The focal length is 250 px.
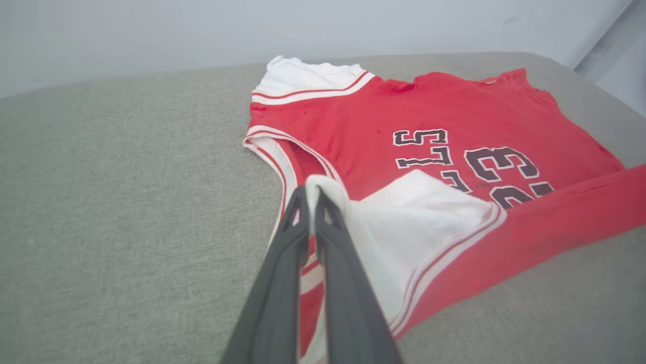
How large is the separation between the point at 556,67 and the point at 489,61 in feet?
0.58

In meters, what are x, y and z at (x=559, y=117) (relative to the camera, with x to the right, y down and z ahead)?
(0.346, -0.083, 0.347)

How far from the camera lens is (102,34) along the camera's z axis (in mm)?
415

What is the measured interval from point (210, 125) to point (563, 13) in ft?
3.31

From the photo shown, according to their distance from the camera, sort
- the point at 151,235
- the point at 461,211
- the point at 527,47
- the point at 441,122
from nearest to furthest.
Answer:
the point at 461,211 < the point at 151,235 < the point at 441,122 < the point at 527,47

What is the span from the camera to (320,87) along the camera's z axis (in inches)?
12.50

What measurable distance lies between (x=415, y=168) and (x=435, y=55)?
323 mm

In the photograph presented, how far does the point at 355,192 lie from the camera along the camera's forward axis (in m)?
0.22

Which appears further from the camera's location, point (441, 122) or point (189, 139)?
point (441, 122)

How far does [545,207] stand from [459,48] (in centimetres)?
60.0

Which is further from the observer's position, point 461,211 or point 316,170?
point 316,170

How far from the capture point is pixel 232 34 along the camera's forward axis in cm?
48.1

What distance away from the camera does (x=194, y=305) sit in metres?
0.16

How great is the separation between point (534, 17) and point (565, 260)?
0.77 m

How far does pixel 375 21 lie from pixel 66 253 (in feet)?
2.06

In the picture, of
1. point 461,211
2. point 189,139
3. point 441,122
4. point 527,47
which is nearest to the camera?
point 461,211

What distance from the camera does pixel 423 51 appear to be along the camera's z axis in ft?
2.11

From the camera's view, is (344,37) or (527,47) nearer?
(344,37)

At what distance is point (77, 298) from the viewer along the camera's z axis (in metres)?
0.16

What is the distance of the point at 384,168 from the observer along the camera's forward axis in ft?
0.81

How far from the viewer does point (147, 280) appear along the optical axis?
169mm

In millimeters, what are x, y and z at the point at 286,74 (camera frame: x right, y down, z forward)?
(-49, -134, 331)

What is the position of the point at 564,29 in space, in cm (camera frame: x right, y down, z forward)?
(75.2, -45.0, 72.2)
